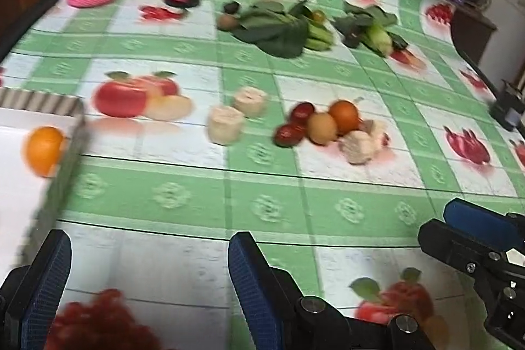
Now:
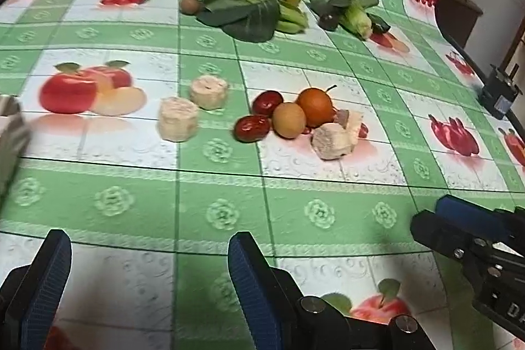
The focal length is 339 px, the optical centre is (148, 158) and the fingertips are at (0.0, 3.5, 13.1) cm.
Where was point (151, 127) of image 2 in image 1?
[200, 132]
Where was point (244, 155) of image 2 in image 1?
[284, 158]
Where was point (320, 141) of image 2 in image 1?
[349, 147]
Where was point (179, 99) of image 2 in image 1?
[225, 107]
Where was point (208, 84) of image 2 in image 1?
[250, 95]
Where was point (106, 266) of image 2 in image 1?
[167, 252]
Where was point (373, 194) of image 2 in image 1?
[395, 195]
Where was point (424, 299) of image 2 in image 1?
[441, 287]
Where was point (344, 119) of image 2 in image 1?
[369, 128]
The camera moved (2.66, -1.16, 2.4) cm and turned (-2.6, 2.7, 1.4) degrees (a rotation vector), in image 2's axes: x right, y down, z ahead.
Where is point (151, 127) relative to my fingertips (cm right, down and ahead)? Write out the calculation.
Same point in image 1: (200, 132)
Lens distortion: small
Corrected for the turn = (200, 132) rotated by (2.6, -2.7, -1.4) degrees = (183, 116)
Parallax in x = 183 - 151 = 32 px
Pixels from centre = 183 - 148 = 35 px
Depth = (focal length * move right - pixels from centre * move ahead) / parallax = (339 * 2.66 - 35 * 2.4) / 32 = (901.74 - 84) / 32 = 817.74 / 32 = 25.6 cm
Right of the camera = (x - centre x) * depth / focal length = (151 - 148) * 25.6 / 339 = 0.2 cm
Down from the camera = (y - centre y) * depth / focal length = (127 - 158) * 25.6 / 339 = -2.3 cm
Offset = (right, down, depth) - fingertips = (0.2, -2.3, 25.6) - (0.0, 3.5, 13.1) = (0.2, -5.8, 12.5) cm
Between the fingers? no
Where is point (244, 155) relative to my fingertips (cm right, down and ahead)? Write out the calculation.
Same point in image 1: (284, 158)
Lens distortion: too large to triangulate
Estimated depth: about 23.3 cm
Right of the camera: about 6.8 cm
Down from the camera: about -0.2 cm
Offset = (right, down, depth) - fingertips = (6.8, -0.2, 23.3) - (0.0, 3.5, 13.1) = (6.8, -3.7, 10.2) cm
Between the fingers? no
